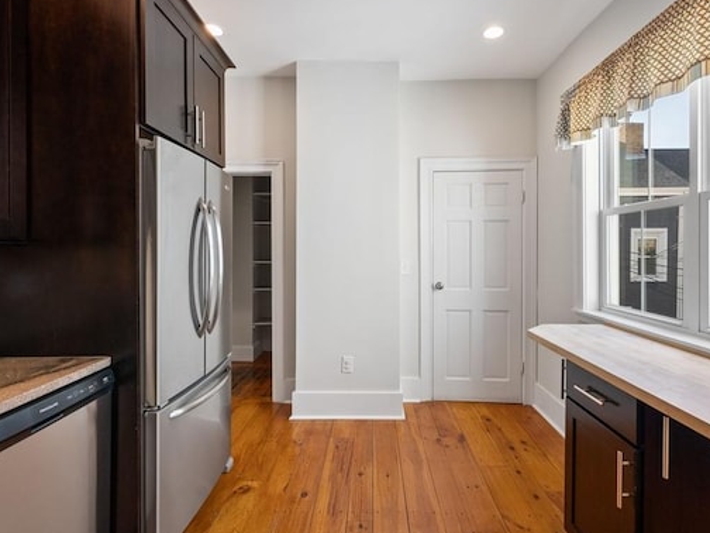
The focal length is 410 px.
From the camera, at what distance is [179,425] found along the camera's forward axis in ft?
6.03

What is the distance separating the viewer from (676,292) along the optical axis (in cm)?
189

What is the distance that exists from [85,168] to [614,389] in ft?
7.00

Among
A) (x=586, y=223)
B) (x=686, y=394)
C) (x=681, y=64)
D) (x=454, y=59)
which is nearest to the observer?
(x=686, y=394)

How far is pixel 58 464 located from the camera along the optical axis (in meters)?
1.41

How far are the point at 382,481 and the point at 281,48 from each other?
2969 mm

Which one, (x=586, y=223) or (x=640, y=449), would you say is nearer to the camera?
(x=640, y=449)

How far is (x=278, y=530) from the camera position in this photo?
77.6 inches

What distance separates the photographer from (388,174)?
316 centimetres

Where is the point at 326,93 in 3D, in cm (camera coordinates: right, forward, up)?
(-22, 317, 135)

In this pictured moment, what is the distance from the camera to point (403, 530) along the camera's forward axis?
1.94 metres

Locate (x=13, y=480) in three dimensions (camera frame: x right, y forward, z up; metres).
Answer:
(-0.98, 1.25, -0.61)

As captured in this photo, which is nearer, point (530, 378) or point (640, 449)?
point (640, 449)

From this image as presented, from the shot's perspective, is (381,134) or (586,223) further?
(381,134)

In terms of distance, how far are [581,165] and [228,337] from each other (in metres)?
2.49

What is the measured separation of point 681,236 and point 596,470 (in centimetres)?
117

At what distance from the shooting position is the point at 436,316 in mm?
3516

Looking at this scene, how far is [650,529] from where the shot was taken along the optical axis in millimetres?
1233

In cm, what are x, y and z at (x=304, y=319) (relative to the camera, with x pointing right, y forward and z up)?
(-38, 323, -41)

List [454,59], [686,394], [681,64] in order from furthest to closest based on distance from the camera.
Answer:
[454,59], [681,64], [686,394]

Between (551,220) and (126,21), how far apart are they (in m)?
2.89

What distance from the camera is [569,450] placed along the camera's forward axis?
5.75 feet

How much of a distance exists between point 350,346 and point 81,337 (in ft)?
6.23
